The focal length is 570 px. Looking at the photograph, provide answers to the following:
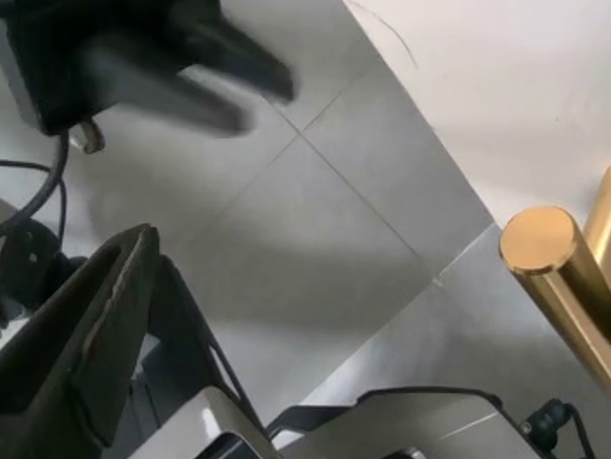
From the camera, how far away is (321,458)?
67.7cm

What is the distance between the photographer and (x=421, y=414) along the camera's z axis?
2.120ft

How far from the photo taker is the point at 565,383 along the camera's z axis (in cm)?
73.5

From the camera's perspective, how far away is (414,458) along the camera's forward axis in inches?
24.18
